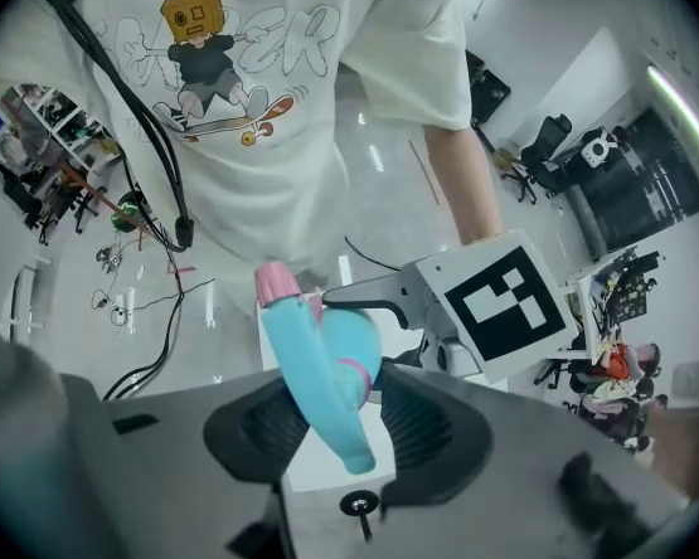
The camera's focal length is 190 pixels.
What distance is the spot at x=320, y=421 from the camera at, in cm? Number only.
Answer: 6.4
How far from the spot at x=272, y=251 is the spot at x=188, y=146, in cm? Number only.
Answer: 19.5
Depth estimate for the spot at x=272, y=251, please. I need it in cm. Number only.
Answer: 30.4
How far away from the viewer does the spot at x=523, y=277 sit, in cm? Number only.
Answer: 7.8
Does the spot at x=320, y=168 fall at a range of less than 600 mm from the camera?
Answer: Yes
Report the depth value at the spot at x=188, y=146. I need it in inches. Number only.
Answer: 5.2
